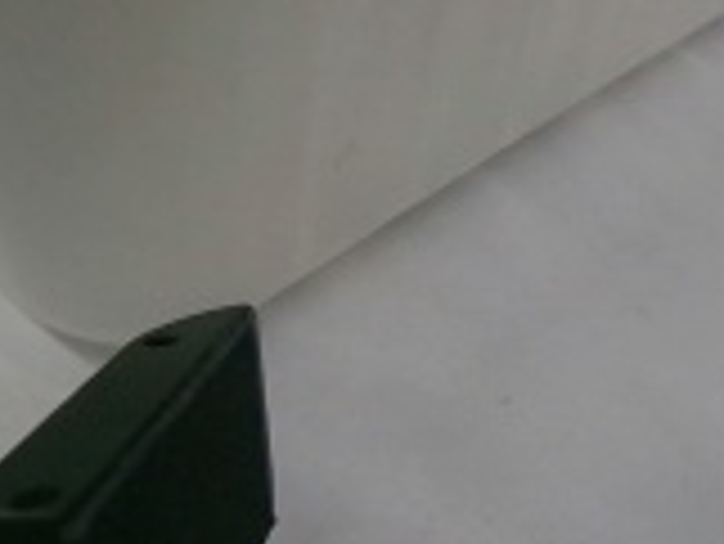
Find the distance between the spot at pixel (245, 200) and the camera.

Looks like 13.7 centimetres.

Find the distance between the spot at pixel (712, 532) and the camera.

Looks like 14.8 centimetres.

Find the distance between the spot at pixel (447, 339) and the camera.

Looks like 16.8 centimetres.

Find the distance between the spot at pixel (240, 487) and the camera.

Looks like 9.2 centimetres.

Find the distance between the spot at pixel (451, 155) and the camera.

Looks like 17.6 centimetres.

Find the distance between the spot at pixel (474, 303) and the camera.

Looks like 17.4 centimetres.

